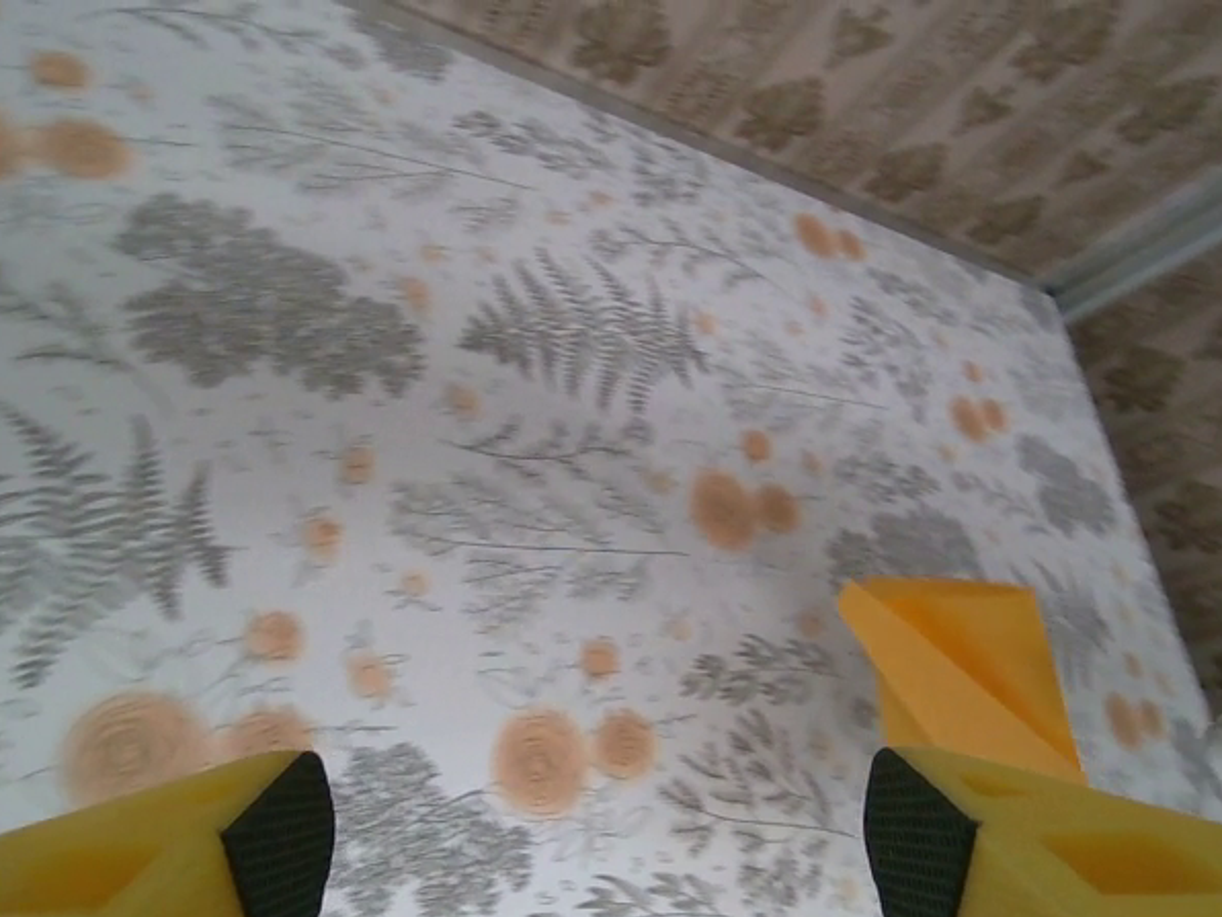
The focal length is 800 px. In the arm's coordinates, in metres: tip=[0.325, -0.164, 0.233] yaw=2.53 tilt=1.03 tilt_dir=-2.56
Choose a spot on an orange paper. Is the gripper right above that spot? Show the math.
Orange paper: at (993, 645)
Going straight down, the gripper lands at: (248, 862)
Offset right in the picture ≈ 0.214 m
Offset up in the picture ≈ 0.068 m
Picture right, in the arm's axes = (cos(yaw), sin(yaw)) = (cos(2.53), sin(2.53)) = (-0.819, 0.574)
Picture up, in the arm's axes = (-sin(yaw), cos(yaw)) = (-0.574, -0.819)
Move = offset right × picture right + offset up × picture up = 0.214 × (-0.819, 0.574) + 0.068 × (-0.574, -0.819) = (-0.214, 0.067) m
Target = tip + move = (0.325, -0.164) + (-0.214, 0.067) = (0.111, -0.097) m
Length of the move = √((-0.214)² + 0.067²) = 0.224 m
Lined up (within 0.02 m)? 0.224 ≥ 0.02, so no
